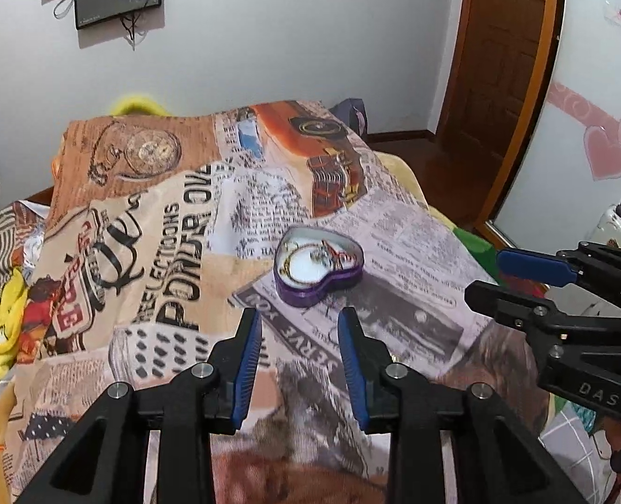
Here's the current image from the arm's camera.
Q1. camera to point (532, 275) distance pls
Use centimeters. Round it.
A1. Around 14 cm

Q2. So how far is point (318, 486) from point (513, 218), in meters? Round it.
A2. Around 1.34 m

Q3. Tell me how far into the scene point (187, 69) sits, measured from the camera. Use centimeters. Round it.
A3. Around 105 cm

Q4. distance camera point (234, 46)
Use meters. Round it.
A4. Around 1.07 m

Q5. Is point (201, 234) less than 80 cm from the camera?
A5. Yes

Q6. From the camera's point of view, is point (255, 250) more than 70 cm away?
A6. No

